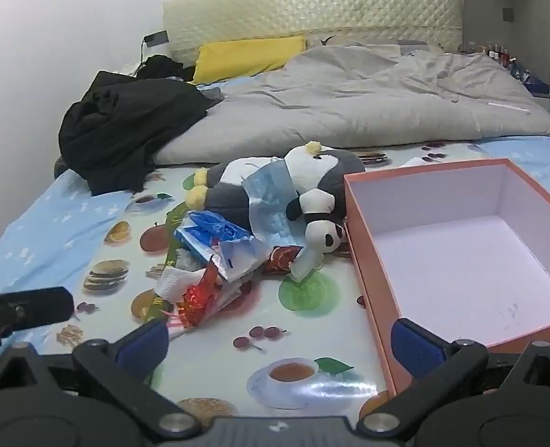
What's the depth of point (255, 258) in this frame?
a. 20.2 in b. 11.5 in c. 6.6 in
a
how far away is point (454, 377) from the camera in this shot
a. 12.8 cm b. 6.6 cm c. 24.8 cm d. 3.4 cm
b
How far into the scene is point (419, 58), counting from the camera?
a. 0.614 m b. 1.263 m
b
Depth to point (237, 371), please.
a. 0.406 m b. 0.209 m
a
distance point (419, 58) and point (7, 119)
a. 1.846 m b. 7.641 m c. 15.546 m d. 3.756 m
a
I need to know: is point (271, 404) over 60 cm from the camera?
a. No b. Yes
a
